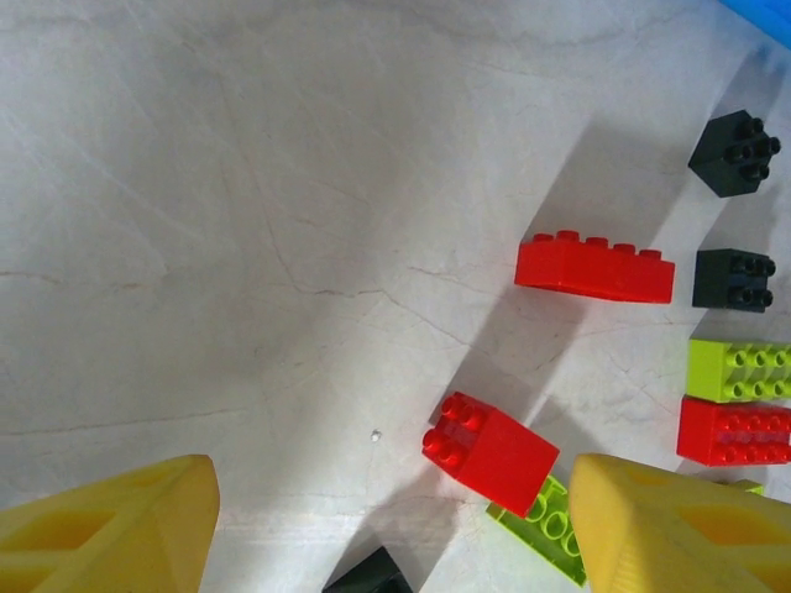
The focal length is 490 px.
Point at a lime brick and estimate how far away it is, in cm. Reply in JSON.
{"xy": [726, 371], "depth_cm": 25.0}
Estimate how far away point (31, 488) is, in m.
0.160
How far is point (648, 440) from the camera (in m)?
0.257
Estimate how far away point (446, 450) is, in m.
0.189
